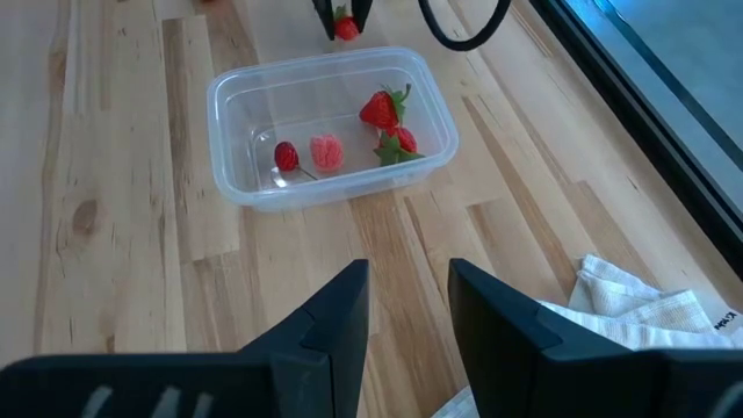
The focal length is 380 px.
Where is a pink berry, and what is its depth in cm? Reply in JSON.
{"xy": [327, 151], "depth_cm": 31.3}
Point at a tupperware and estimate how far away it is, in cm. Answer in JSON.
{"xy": [331, 122], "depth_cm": 34.1}
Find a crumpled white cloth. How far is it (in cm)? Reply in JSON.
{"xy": [639, 314], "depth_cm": 25.6}
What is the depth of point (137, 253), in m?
0.272
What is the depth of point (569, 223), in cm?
31.1
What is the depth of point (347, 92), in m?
0.345
